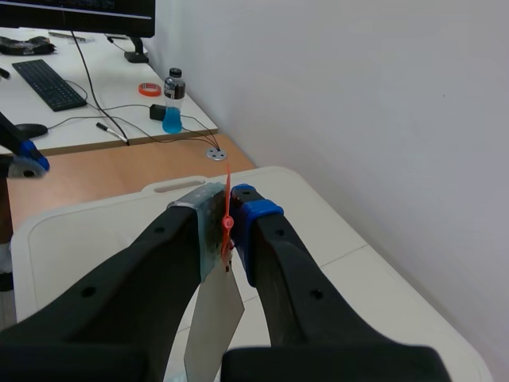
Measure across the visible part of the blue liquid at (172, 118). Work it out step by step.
Actual size ≈ 9.1 cm
Edge pixels: (172, 107), (172, 133)
Apparent size = 133 - 107 = 26 px
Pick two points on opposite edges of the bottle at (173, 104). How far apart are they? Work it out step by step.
Actual size ≈ 22.8 cm
Edge pixels: (173, 133), (175, 68)
Apparent size = √((175 - 173)² + (133 - 68)²) = 65 px
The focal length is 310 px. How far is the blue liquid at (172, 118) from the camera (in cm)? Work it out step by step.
Depth = focal length · actual size / apparent size = 310 · 9.1 / 26 = 108.5 cm
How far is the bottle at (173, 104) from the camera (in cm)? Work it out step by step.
Depth = focal length · actual size / apparent size = 310 · 22.8 / 65 = 108.7 cm
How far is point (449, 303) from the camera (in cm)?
63.4
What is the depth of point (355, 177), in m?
0.763
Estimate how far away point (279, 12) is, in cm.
84.1
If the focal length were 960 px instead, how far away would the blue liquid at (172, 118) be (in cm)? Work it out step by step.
Depth = focal length · actual size / apparent size = 960 · 9.1 / 26 = 336.0 cm
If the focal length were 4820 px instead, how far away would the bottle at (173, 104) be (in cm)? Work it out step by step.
Depth = focal length · actual size / apparent size = 4820 · 22.8 / 65 = 1690.7 cm
